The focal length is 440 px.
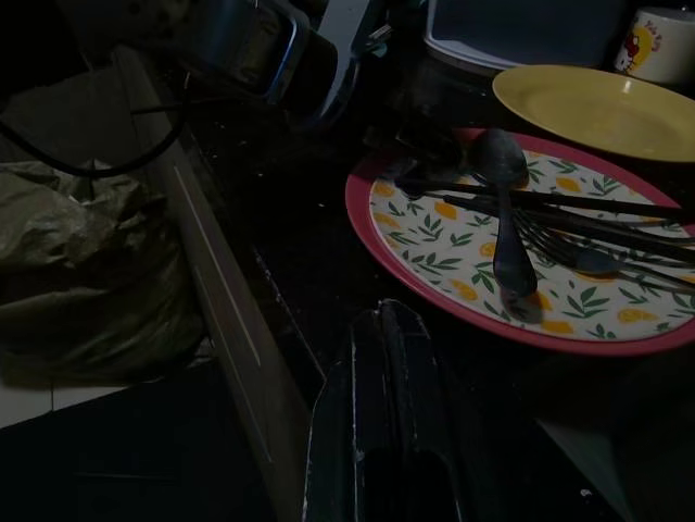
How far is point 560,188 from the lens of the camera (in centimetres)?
30.3

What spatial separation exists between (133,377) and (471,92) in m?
0.812

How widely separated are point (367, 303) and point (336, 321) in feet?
0.064

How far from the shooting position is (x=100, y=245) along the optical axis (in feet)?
2.396

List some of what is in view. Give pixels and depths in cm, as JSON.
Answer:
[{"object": "plate", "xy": [436, 262], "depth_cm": 23.1}]

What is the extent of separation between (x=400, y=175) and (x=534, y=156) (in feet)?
0.378

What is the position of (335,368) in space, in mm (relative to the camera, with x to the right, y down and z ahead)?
(-2, 21, 81)

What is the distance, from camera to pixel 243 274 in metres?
0.248

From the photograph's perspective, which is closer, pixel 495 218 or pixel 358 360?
pixel 358 360

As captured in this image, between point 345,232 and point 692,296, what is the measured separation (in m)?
0.182

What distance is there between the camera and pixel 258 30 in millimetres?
227

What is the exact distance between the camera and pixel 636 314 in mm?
205

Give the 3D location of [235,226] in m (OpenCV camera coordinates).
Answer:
(-0.069, -0.016, 0.271)

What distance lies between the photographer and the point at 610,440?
179mm

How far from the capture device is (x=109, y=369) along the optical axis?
0.847 meters

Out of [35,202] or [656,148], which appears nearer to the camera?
[656,148]

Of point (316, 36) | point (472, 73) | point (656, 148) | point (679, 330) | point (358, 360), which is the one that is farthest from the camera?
point (472, 73)

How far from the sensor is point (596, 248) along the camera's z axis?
24.9 centimetres
